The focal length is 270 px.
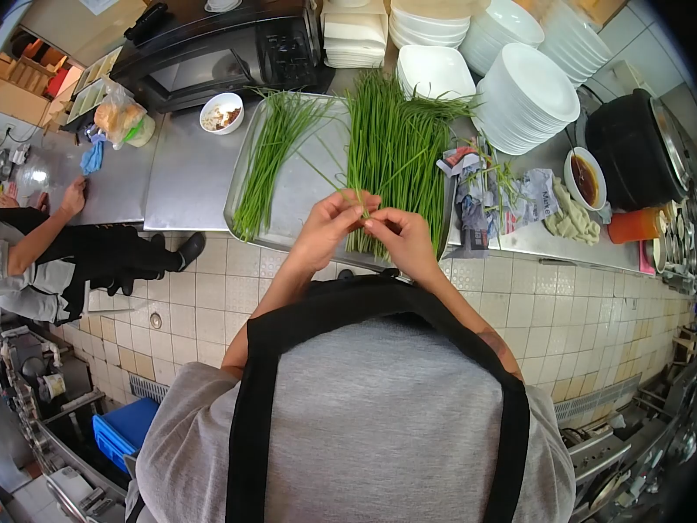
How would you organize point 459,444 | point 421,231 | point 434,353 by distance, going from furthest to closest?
1. point 421,231
2. point 434,353
3. point 459,444

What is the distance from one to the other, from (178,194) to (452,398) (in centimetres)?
65.0

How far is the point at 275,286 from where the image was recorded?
1.163 feet

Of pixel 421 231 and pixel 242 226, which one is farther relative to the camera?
pixel 242 226

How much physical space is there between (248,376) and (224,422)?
44 mm

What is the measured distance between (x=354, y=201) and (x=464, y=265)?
1.213 m

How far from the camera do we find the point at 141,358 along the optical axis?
1.440 metres

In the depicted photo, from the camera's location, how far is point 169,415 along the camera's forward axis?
171 mm

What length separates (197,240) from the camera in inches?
54.46

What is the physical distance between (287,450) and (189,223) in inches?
21.34

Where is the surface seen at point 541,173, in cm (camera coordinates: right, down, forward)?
(45.2, -20.7, 48.2)

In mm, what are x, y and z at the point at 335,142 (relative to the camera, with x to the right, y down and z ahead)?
(-24, -248, 523)

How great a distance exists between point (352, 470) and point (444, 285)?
260 mm

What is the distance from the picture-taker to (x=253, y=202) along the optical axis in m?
0.507

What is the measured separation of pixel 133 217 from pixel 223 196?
0.299m

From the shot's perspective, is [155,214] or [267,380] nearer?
[267,380]

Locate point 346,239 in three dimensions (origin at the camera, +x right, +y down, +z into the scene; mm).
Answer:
(-3, -41, 516)

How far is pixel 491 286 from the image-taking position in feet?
4.619

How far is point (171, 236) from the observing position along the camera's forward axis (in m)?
1.411

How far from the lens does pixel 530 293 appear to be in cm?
139.9

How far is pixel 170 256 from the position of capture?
1377mm

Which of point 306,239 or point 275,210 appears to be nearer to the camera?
point 306,239

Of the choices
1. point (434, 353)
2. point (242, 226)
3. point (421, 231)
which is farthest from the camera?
point (242, 226)
